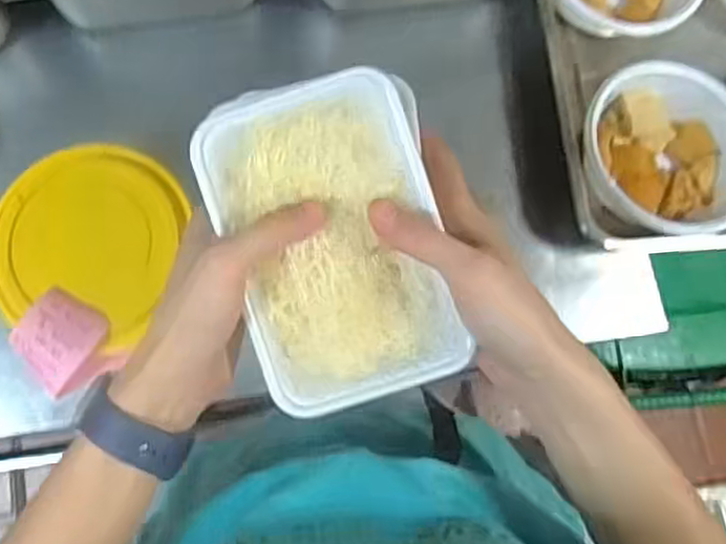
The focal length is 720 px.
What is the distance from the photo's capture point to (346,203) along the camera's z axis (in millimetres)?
384

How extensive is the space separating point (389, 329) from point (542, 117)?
0.481 m

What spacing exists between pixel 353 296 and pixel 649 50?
600mm

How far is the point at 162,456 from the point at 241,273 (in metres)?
0.101

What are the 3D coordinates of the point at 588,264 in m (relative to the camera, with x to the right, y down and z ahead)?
(0.213, -0.012, 0.731)

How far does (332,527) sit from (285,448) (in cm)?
15.4

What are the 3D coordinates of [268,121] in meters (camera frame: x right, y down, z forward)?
(-0.051, -0.081, 0.373)

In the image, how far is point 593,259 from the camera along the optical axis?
728 millimetres

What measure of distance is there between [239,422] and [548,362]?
0.314 meters

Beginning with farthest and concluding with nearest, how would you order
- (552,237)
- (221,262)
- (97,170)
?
(552,237) > (97,170) > (221,262)

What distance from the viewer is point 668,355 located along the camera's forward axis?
1.086m

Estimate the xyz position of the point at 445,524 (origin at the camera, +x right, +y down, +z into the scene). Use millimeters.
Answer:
(40, 128, 399)

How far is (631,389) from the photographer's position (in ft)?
3.597

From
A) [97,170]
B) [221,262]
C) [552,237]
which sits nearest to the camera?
[221,262]

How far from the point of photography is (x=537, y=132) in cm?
80.1

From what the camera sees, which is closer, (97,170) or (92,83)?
(97,170)

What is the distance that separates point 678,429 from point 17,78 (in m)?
1.370

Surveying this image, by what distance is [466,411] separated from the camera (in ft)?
1.755

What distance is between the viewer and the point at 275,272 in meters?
0.387

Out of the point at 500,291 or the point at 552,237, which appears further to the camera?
the point at 552,237

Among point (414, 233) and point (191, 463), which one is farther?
point (191, 463)

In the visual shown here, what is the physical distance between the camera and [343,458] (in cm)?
42.9

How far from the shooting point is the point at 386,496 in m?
0.412
